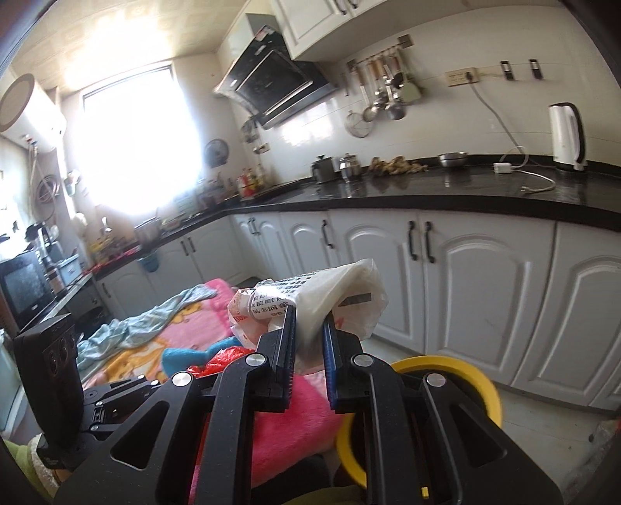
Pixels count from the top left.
Prompt: What depth does the camera see the spot at pixel (406, 176) at? Give it in m. Tell me briefly.
Response: Around 0.887 meters.

Prompt: Find a light-blue cloth. Give the pixel, then the depth in m.
Response: (155, 322), 0.676 meters

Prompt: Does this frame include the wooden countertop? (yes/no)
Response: No

Prompt: From where this photo was taken, how far away is the spot at pixel (291, 267)? Give it in m. Tell me briefly.
Response: It's roughly 1.424 meters from the lens.

